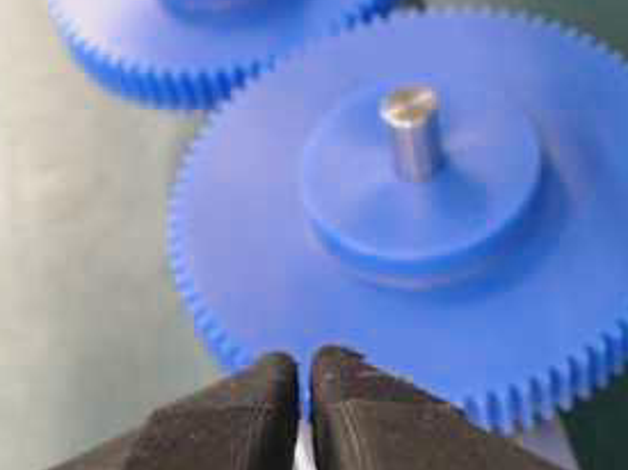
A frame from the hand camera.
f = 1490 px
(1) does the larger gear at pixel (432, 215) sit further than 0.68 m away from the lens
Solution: nope
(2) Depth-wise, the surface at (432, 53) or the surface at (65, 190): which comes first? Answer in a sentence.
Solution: The surface at (432, 53) is nearer.
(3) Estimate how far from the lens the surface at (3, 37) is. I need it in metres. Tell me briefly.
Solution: Depth: 0.476 m.
